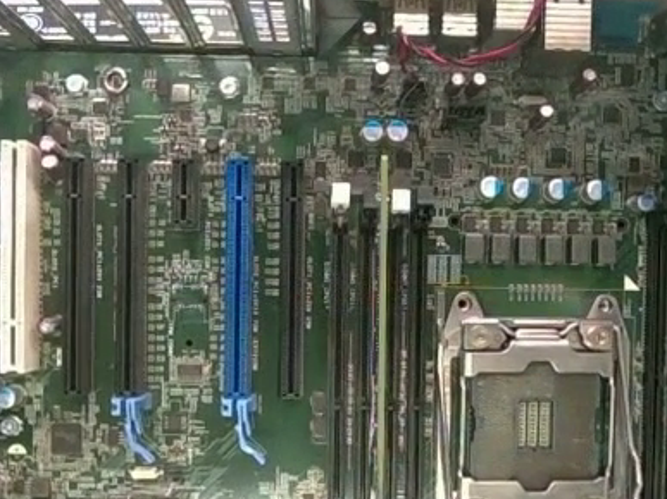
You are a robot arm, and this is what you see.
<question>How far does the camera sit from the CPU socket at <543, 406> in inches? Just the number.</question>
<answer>10.2</answer>
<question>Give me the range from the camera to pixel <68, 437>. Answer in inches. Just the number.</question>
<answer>10.3</answer>
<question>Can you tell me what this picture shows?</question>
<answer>It shows a green computer motherboard seen from above, with expansion slots on the left, memory slots in the middle and a metal-framed processor socket at the lower right.</answer>
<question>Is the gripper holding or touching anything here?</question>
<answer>No gripper is visible.</answer>
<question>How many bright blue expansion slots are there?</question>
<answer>There is one bright blue slot.</answer>
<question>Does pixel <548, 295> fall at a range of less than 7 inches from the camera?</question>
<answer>no</answer>
